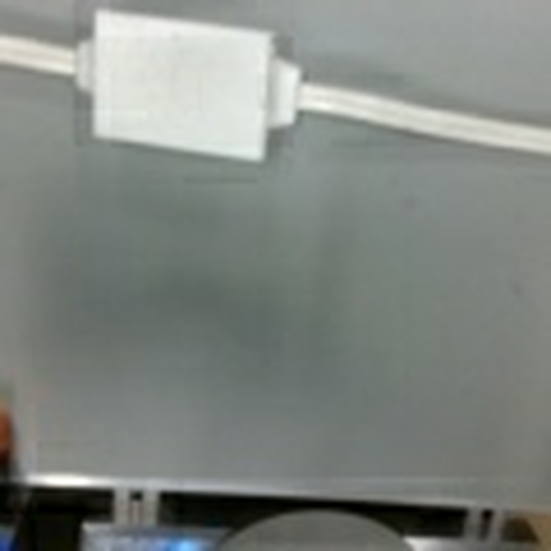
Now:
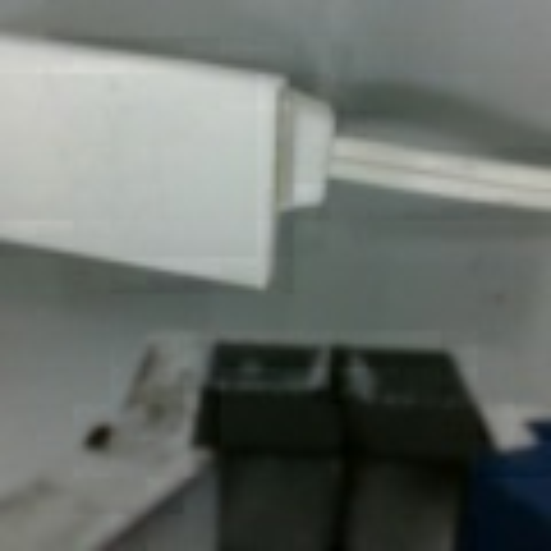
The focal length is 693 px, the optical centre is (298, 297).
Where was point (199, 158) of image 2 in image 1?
[223, 82]
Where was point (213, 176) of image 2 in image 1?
[231, 94]
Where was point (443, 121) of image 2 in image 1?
[367, 80]
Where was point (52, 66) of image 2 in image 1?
[143, 26]
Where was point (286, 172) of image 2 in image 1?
[273, 98]
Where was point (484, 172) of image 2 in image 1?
[392, 107]
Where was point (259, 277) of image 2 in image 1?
[257, 158]
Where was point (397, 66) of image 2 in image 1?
[338, 45]
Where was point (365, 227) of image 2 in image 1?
[321, 152]
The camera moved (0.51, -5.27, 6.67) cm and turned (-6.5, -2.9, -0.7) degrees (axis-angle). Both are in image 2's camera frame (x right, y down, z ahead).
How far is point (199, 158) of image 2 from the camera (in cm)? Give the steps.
In image 1: (223, 82)
Lens distortion: small
With the camera's turn undone = (223, 82) rotated by (6.5, 2.9, 0.7) degrees = (259, -7)
Shift in y = -7 - 158 = -165 px
Pixels from centre = -7 - 297 = -304 px
Depth = (focal length * move down - pixels from centre * move ahead) / shift = (693 * (-5.27) - (-304) * 6.67) / (-165) = (-3652.11 - (-2027.68)) / (-165) = -1624.43 / (-165) = 9.8 cm
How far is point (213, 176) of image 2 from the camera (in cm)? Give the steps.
In image 1: (231, 94)
Lens distortion: small
With the camera's turn undone = (231, 94) rotated by (6.5, 2.9, 0.7) degrees = (267, 6)
Shift in y = 6 - 176 = -170 px
Pixels from centre = 6 - 297 = -291 px
Depth = (focal length * move down - pixels from centre * move ahead) / shift = (693 * (-5.27) - (-291) * 6.67) / (-170) = (-3652.11 - (-1940.97)) / (-170) = -1711.14 / (-170) = 10.1 cm
